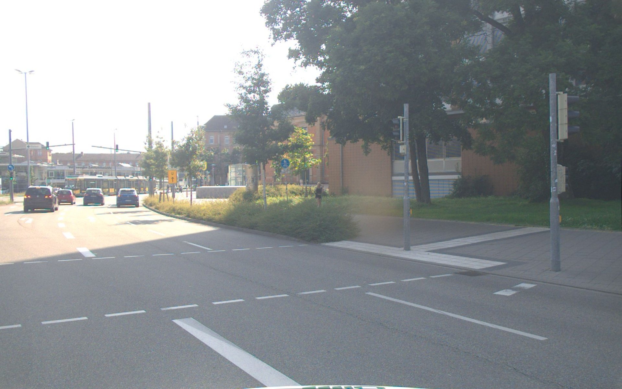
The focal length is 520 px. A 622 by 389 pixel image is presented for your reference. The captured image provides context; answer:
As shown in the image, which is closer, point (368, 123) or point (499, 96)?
point (499, 96)

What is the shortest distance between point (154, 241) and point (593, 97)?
49.5 ft

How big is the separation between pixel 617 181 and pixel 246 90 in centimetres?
2080

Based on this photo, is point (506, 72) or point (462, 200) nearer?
point (506, 72)

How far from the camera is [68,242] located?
15882mm

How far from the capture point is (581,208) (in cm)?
1983

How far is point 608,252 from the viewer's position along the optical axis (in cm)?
1125

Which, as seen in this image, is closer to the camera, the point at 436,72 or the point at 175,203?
the point at 436,72

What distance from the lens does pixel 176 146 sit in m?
30.3

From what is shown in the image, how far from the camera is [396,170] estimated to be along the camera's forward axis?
1555 inches

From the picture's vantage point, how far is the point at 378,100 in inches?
861

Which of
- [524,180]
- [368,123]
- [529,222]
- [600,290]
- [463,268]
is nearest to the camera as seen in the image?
[600,290]

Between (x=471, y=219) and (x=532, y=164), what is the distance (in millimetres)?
12485

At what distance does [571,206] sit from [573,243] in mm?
9017

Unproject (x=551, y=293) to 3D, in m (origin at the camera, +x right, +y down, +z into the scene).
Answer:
(3.56, 1.47, 7.92)

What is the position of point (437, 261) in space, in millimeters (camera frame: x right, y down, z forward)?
(2628, 1441, 11282)

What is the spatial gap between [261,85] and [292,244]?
7437 millimetres

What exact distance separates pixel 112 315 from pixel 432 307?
13.5 feet

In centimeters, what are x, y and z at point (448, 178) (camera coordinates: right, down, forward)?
(924, -85, 3648)

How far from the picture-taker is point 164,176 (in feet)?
119

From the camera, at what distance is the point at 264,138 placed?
793 inches

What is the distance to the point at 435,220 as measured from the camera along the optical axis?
19.6 meters

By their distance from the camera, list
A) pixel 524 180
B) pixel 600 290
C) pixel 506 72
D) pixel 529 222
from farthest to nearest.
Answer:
pixel 524 180 > pixel 506 72 > pixel 529 222 > pixel 600 290
